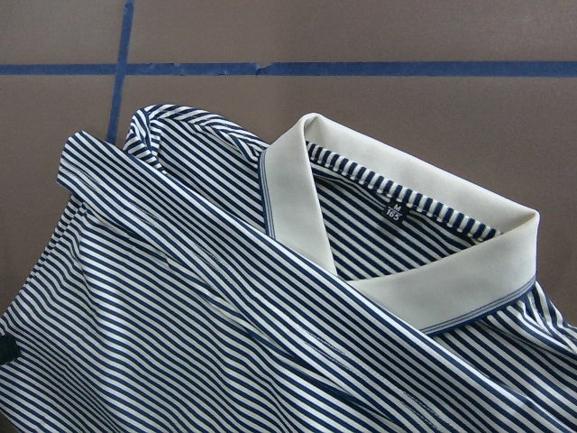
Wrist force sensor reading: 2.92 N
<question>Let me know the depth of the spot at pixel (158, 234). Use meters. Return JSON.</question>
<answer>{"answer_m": 0.303}</answer>
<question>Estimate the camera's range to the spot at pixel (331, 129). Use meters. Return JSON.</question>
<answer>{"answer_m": 0.281}</answer>
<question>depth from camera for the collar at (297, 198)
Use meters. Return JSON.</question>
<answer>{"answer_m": 0.280}</answer>
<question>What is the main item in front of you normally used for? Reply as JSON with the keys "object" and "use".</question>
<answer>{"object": "shirt", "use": "worn as clothing on the upper body"}</answer>
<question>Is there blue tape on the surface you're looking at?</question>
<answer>Yes, strips of blue tape cross the surface.</answer>
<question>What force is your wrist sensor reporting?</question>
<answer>2.92 N</answer>
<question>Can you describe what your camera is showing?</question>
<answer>A navy and white striped shirt with a plain off-white collar is lying on a brown surface marked with strips of blue tape.</answer>
